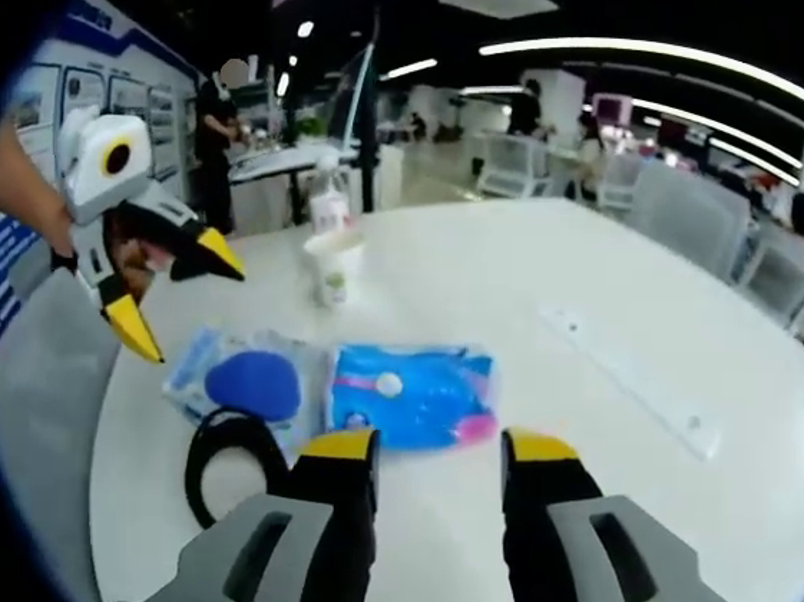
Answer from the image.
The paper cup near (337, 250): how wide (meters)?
Roughly 0.055 meters
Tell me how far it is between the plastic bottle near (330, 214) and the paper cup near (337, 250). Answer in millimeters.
Roughly 72 millimeters
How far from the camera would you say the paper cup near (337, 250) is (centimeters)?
Roughly 34.2 centimeters
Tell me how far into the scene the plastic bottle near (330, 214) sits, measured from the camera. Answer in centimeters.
Roughly 38.0 centimeters
